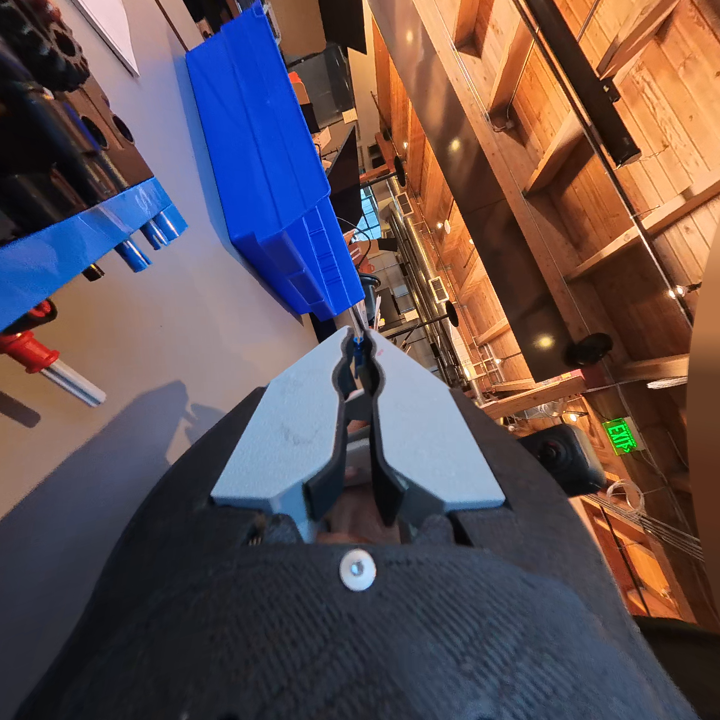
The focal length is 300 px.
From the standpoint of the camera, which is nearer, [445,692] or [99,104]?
[445,692]

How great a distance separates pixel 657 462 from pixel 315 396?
4729mm

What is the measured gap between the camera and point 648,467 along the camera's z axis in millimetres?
3402

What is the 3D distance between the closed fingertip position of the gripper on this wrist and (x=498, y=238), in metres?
4.48

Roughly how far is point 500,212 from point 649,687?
4769 millimetres

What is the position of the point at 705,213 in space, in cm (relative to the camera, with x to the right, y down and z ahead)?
(270.1, -114.2, 236.1)

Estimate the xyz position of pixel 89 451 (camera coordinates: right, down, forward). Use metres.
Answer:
(-0.084, 0.028, 0.093)

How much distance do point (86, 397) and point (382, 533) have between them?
0.615 ft

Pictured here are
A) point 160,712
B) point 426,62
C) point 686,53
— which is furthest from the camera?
point 426,62

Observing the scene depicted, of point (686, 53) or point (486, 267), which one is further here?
point (486, 267)

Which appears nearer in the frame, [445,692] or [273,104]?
[445,692]

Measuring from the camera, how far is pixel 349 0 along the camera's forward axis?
129.6 cm

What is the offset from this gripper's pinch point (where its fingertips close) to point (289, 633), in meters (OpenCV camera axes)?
(-0.010, 0.054, -0.109)

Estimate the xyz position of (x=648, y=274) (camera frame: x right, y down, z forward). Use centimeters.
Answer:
(282.9, -83.6, 296.1)

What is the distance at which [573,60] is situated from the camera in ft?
8.10

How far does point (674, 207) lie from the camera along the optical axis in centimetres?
227.2

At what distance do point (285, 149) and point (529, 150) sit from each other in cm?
507.7

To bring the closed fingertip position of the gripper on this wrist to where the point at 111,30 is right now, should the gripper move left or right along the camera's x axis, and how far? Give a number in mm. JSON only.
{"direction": "left", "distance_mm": 161}

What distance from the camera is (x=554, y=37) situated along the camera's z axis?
255.9 centimetres

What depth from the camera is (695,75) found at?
2113mm

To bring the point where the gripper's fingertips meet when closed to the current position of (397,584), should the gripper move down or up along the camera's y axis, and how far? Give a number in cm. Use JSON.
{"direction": "down", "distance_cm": 5.1}

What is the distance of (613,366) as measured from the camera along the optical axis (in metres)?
3.50

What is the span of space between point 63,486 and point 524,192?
490.6cm

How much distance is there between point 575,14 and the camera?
2762mm

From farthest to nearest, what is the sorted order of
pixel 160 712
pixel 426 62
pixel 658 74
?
1. pixel 426 62
2. pixel 658 74
3. pixel 160 712

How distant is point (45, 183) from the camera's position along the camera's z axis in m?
0.06

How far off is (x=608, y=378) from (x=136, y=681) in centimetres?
442.5
